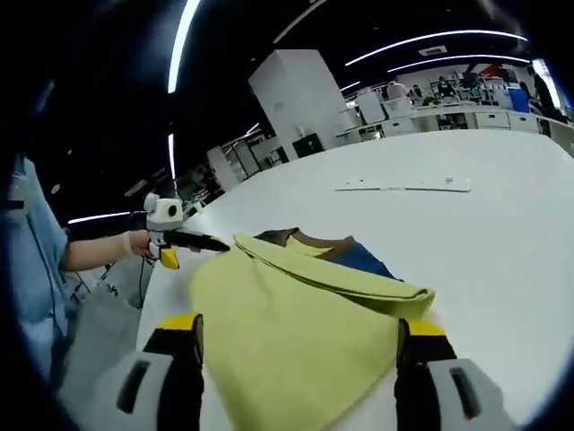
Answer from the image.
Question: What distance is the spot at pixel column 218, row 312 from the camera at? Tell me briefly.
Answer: 0.217 metres from the camera.

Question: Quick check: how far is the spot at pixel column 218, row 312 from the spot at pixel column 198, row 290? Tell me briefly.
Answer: 0.103 metres or so.

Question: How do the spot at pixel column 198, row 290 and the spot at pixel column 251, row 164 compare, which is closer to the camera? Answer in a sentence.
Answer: Pretty sure it's the spot at pixel column 198, row 290.

